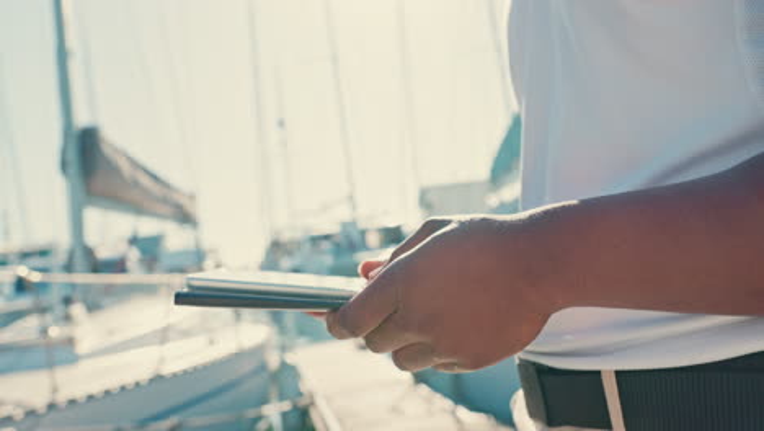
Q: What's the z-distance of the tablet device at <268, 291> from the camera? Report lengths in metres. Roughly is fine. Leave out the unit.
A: 0.56
